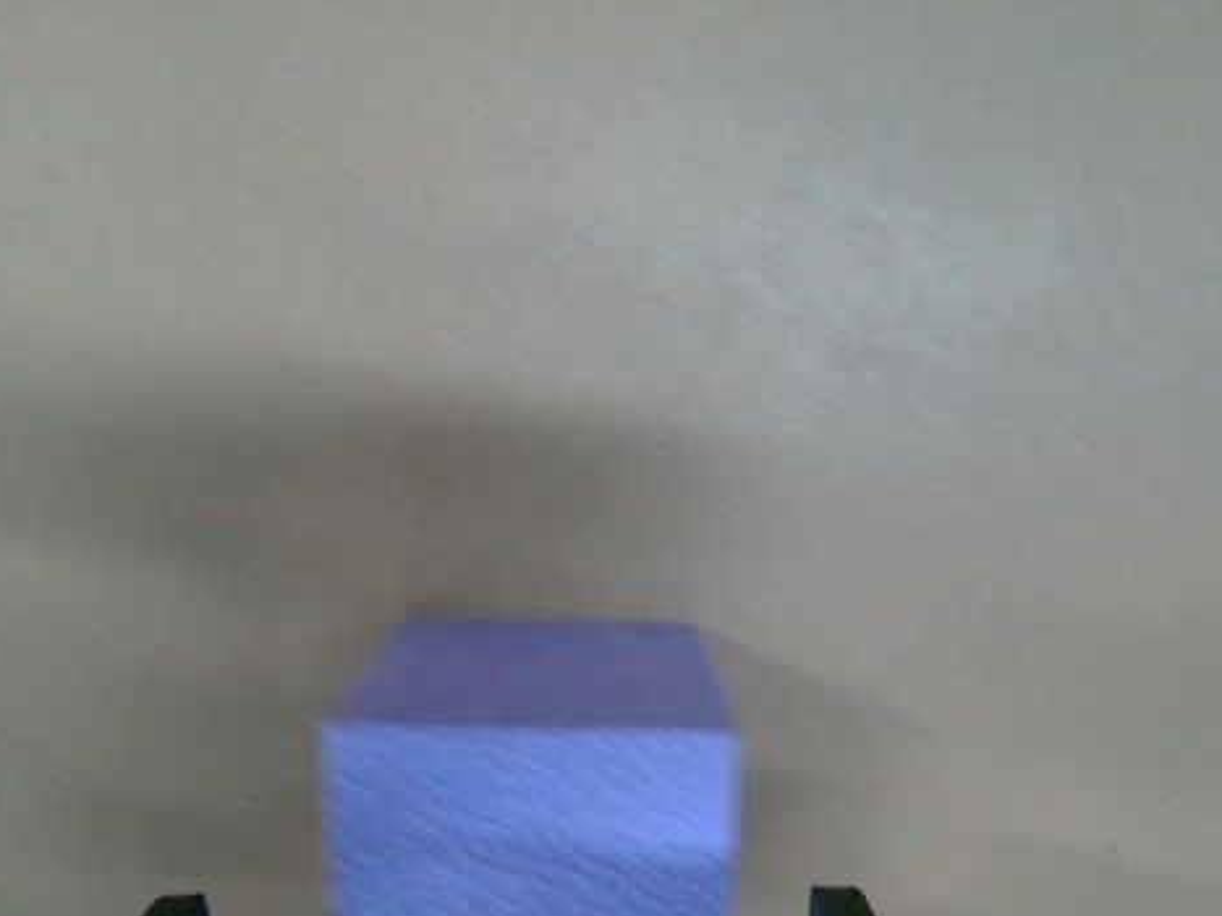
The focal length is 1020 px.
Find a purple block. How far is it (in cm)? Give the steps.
Position in the image: (535, 854)
Edges: (326, 854), (736, 862)
Apparent size = sqrt((736 - 326)**2 + (862 - 854)**2) = 410 px
Real size ~ 5.9 cm
Distance from the camera = focal length * real size / apparent size = 1020 * 5.9 / 410 = 14.7 cm
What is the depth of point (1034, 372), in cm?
19.0
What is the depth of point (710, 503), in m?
0.194
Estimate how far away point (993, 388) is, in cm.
19.0
